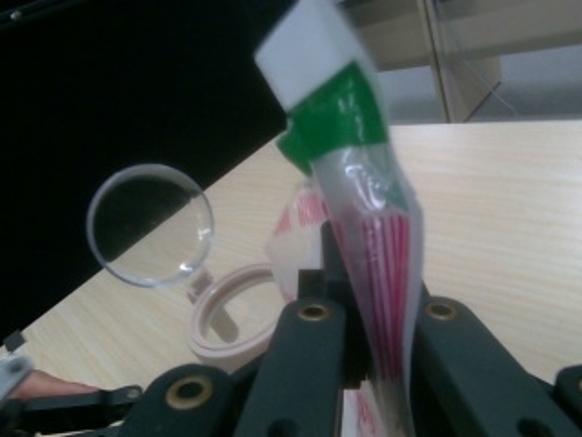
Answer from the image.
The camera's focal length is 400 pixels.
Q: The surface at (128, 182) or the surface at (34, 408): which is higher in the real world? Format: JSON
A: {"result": "surface at (128, 182)"}
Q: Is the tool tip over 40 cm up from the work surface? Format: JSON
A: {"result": false}
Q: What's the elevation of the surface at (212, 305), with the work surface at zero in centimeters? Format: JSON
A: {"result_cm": 8.8}
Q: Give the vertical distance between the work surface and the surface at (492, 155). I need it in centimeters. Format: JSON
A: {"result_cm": 0.0}
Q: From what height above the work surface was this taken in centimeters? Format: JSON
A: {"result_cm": 24.4}
